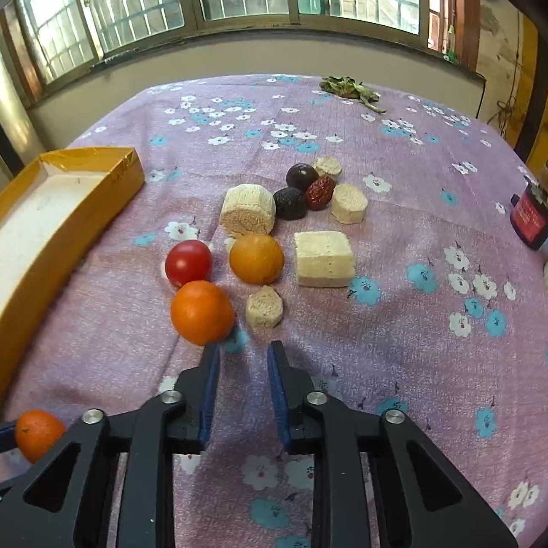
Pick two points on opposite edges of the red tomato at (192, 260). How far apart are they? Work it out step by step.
Physical span ≈ 3.0 cm
Edge pixels: (164, 268), (211, 256)
Apparent span = √((211 − 164)² + (268 − 256)²) = 49 px
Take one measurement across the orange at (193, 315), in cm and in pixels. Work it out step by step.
Physical span ≈ 3.2 cm
Edge pixels: (172, 324), (229, 301)
Apparent span = √((229 − 172)² + (324 − 301)²) = 61 px
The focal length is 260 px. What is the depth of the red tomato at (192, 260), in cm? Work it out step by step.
Depth = focal length × physical span ÷ apparent span = 260 × 3.0 ÷ 49 = 15.9 cm
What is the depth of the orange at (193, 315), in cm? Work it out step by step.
Depth = focal length × physical span ÷ apparent span = 260 × 3.2 ÷ 61 = 13.6 cm
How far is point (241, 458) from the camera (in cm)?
10.8
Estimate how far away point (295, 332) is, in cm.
14.1
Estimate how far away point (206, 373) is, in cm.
9.2
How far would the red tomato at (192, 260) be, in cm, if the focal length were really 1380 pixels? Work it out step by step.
Depth = focal length × physical span ÷ apparent span = 1380 × 3.0 ÷ 49 = 84.5 cm
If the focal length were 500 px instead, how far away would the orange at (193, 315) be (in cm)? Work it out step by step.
Depth = focal length × physical span ÷ apparent span = 500 × 3.2 ÷ 61 = 26.2 cm
